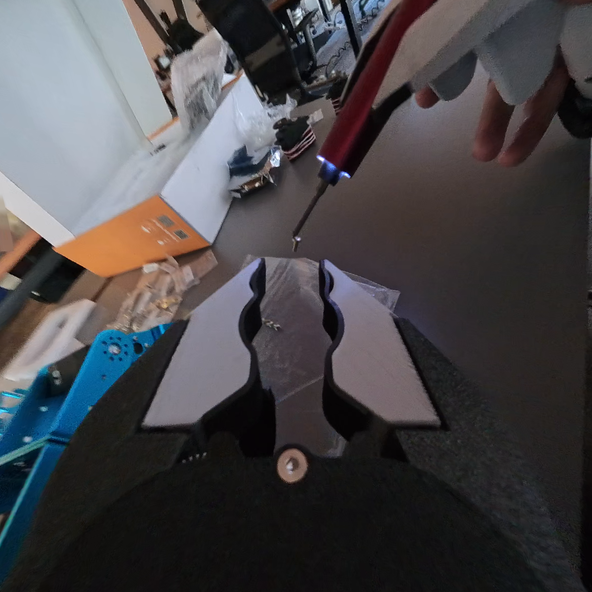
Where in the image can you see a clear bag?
(288,350)

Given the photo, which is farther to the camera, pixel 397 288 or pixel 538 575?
pixel 397 288

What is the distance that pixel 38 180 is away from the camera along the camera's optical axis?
0.406 metres

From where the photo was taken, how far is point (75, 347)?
0.397 metres

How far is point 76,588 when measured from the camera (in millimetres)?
40

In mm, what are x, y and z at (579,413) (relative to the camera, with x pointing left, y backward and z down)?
(-122, -118, 50)

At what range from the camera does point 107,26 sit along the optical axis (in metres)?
0.441

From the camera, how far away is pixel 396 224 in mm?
225

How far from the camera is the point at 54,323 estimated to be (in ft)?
1.536

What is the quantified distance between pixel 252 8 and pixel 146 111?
5.353 feet

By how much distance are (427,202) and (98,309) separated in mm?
486

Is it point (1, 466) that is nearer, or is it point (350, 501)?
point (350, 501)

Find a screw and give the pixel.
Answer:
(295, 241)

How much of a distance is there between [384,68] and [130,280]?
0.450 metres

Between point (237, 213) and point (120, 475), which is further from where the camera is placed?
point (237, 213)

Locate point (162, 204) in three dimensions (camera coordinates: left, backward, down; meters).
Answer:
(0.151, -0.310, -0.105)

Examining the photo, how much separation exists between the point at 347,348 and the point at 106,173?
0.627 meters

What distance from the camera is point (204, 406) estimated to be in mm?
67

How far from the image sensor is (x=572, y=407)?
12.0 centimetres
